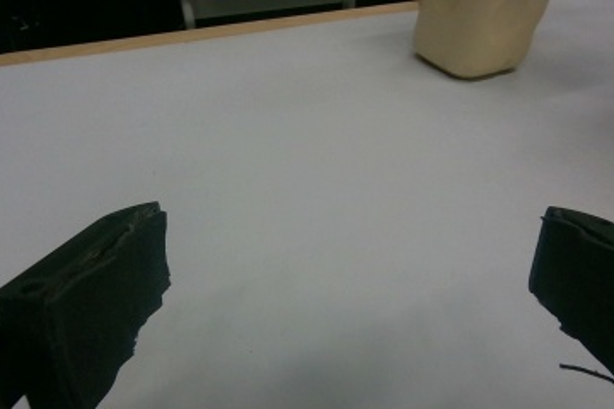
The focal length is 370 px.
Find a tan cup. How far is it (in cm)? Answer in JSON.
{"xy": [473, 33], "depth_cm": 29.3}
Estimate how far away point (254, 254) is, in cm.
18.1
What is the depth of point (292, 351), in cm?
14.6
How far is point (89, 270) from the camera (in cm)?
6.2
